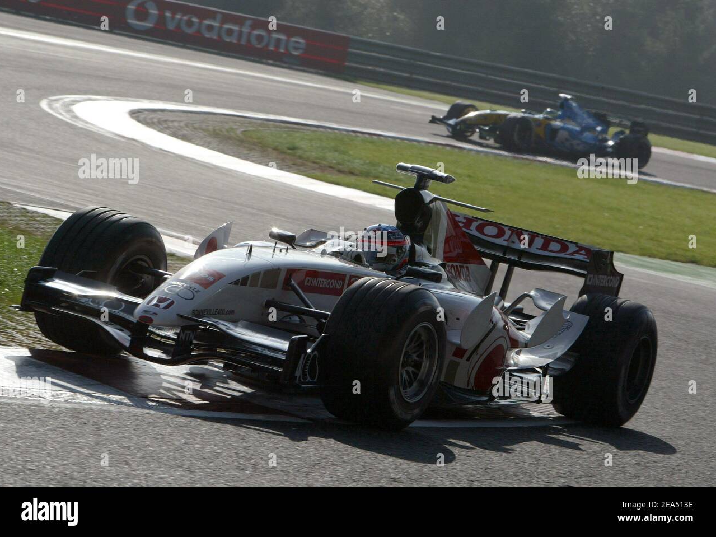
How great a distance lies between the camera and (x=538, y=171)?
75.2 ft

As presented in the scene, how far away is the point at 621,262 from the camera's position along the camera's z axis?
14.9 meters

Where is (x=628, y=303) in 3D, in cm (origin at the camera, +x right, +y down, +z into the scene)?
(205, 27, 757)

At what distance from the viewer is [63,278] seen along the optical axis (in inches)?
249

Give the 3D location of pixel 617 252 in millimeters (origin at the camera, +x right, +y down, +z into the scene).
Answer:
(4078, -246, 15675)

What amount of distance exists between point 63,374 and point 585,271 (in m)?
4.41

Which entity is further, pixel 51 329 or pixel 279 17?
pixel 279 17

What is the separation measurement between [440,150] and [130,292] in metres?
16.1

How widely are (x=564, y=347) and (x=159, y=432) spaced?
3365 mm

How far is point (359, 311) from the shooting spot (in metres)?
5.70

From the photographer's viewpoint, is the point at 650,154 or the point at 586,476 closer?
the point at 586,476

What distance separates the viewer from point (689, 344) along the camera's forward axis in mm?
10690

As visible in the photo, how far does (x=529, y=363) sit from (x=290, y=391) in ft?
6.18

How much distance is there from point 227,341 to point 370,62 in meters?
29.1

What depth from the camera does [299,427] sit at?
567cm

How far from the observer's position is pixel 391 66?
3438 cm

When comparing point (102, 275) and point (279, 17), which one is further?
point (279, 17)

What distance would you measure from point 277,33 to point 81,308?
27.2 meters

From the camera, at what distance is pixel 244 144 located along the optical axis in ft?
60.4

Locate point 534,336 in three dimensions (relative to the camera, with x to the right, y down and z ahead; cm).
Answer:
(132, 51, 744)

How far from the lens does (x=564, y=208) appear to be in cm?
1869

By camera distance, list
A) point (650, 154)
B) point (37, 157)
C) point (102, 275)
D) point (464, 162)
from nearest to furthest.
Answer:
point (102, 275)
point (37, 157)
point (464, 162)
point (650, 154)

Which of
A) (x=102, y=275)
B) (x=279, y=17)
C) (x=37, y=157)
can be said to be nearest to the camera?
(x=102, y=275)
